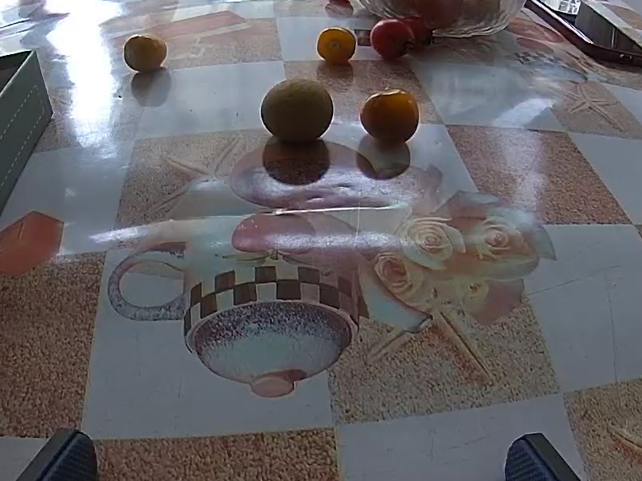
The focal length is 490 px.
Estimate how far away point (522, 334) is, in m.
0.135
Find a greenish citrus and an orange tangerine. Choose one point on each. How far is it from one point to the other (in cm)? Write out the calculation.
Greenish citrus: pixel (298, 111), depth: about 17.3 cm
Orange tangerine: pixel (391, 115), depth: about 17.6 cm
Offset across the image: about 3.5 cm
Depth offset = 17.6 - 17.3 = 0.3 cm
Straight-line distance = sqrt(offset across the image^2 + depth offset^2) = sqrt(3.5^2 + 0.3^2) = 3.5 cm
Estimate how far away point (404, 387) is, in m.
0.125
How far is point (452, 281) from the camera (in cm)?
14.6
